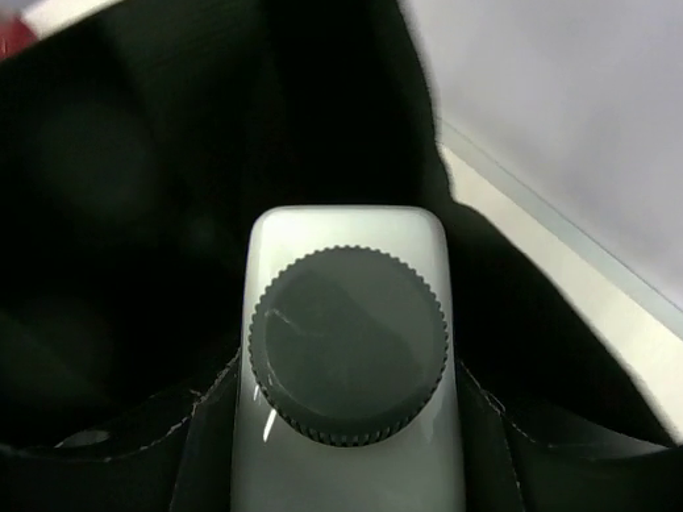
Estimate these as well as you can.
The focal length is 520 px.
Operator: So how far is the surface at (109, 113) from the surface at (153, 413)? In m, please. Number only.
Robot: 0.092
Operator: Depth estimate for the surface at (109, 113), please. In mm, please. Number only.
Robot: 143
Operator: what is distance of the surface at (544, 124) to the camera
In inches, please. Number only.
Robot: 15.1
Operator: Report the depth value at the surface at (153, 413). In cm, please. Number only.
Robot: 8.6
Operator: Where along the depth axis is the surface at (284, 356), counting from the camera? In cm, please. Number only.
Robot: 8.4
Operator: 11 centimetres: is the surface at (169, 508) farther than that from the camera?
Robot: no
